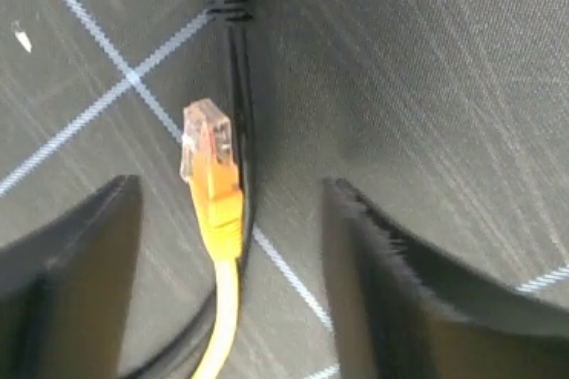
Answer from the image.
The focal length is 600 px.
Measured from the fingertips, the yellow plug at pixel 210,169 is 1.0 cm away.
